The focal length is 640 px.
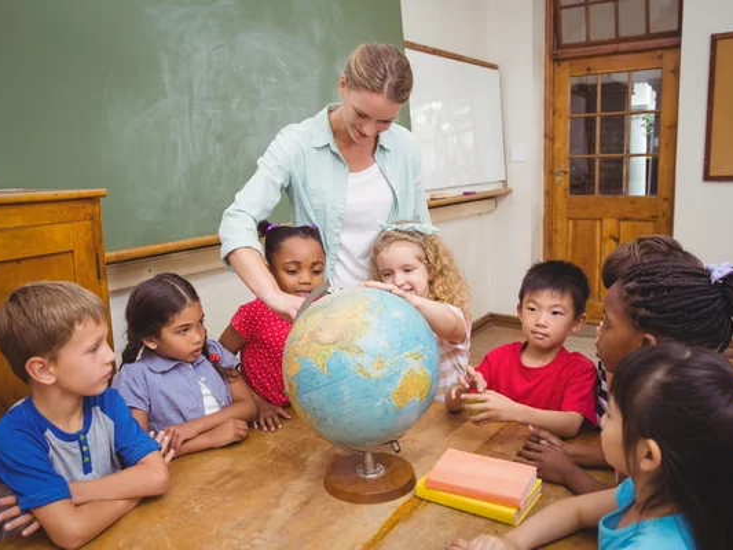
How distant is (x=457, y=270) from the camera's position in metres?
2.43

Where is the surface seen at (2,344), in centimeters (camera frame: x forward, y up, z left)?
(160, -17, 91)

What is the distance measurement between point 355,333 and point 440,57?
4856mm

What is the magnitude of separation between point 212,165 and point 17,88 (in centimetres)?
107

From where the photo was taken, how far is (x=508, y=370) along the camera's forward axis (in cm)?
218

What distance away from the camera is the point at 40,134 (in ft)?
8.81

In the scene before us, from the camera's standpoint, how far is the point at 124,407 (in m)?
1.74

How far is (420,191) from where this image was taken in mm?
2621

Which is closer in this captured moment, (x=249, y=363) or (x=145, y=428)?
(x=145, y=428)

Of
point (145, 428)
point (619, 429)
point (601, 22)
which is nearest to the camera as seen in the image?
point (619, 429)

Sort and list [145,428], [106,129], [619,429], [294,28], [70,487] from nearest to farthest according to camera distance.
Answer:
1. [619,429]
2. [70,487]
3. [145,428]
4. [106,129]
5. [294,28]

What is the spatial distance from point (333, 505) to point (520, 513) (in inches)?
17.1

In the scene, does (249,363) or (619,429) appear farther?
(249,363)

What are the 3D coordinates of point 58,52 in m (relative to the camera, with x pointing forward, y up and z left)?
(2.72, 0.95, 1.31)

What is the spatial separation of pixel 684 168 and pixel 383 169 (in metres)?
4.40

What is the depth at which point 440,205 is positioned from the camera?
226 inches

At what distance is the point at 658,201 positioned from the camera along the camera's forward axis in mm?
6151

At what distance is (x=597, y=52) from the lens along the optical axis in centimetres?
618

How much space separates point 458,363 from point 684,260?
0.91 meters

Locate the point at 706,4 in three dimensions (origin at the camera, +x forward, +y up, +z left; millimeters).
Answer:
(5462, 2324, -2921)

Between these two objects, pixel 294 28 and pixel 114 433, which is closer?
pixel 114 433

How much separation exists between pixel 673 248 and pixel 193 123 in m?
2.39

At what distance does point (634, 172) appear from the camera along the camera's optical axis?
627 centimetres
